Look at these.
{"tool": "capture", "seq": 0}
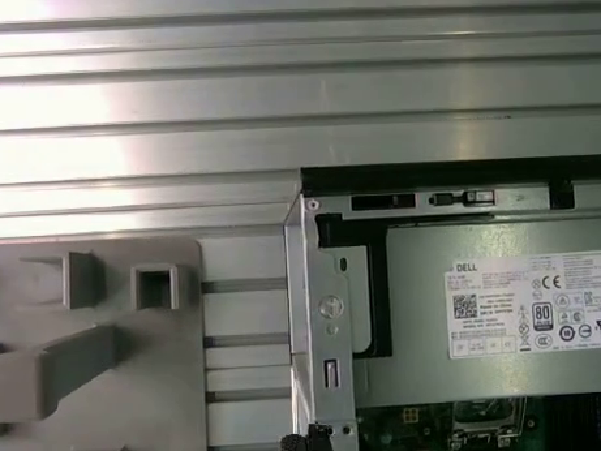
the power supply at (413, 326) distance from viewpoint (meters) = 0.221
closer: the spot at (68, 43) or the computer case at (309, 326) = computer case at (309, 326)
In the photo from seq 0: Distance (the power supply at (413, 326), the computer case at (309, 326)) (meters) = 0.048
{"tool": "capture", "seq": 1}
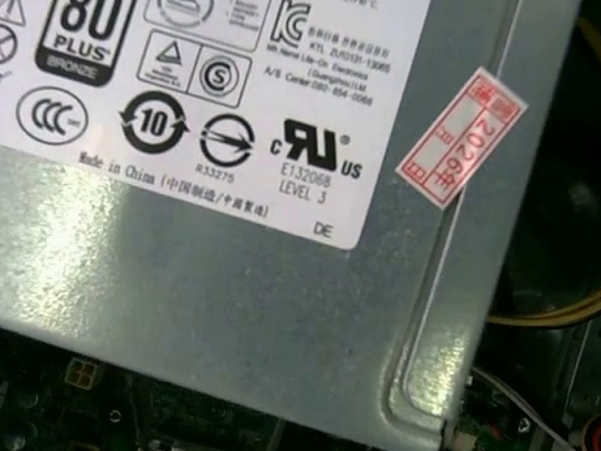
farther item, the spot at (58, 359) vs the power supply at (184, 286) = spot at (58, 359)
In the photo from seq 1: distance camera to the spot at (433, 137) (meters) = 0.058
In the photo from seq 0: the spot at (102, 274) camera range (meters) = 0.361
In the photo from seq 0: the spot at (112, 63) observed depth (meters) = 0.382
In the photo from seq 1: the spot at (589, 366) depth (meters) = 0.209
